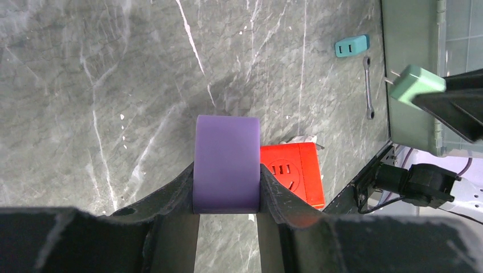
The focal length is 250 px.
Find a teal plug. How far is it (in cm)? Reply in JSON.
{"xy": [352, 45], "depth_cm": 40.6}
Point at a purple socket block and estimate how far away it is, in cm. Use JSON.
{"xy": [226, 144], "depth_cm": 12.2}
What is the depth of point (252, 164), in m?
0.121
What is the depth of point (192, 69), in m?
0.274
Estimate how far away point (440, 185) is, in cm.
48.6
